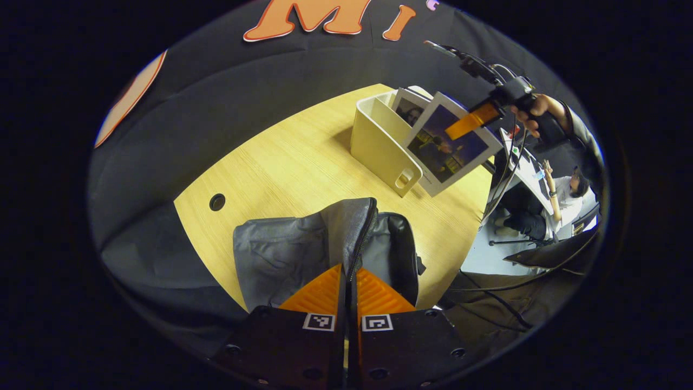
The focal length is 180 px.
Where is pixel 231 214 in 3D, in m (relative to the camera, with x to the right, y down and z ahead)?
(-0.311, 0.046, 0.398)

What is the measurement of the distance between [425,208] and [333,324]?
1.566ft

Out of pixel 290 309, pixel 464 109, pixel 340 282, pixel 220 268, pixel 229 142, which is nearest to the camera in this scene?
pixel 290 309

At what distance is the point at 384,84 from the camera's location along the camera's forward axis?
839 millimetres

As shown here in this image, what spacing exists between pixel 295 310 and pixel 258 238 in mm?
321

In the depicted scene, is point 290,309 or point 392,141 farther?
point 392,141

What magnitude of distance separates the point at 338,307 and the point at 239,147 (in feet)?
2.063

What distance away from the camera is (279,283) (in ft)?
1.006

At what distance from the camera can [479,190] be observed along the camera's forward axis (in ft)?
1.749

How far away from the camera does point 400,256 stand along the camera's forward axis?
1.185ft

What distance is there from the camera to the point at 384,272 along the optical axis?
359mm

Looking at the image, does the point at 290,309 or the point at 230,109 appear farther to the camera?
the point at 230,109

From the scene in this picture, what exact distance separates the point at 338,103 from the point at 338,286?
78.7 cm

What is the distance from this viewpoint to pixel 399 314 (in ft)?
0.216

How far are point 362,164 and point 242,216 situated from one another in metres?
0.386

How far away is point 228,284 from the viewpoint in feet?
1.013

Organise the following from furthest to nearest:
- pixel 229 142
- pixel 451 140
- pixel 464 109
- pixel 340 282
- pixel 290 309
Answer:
pixel 229 142 → pixel 451 140 → pixel 464 109 → pixel 340 282 → pixel 290 309

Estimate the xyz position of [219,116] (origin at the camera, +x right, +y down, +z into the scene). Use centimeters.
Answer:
(-35.0, -26.2, 33.2)

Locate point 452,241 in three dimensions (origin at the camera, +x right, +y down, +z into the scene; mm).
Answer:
(318, 139, 428)

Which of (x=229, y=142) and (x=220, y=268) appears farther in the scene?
(x=229, y=142)

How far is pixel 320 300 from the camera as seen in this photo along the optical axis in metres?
0.087

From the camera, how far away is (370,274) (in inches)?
4.87

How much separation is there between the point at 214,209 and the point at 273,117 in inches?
16.02
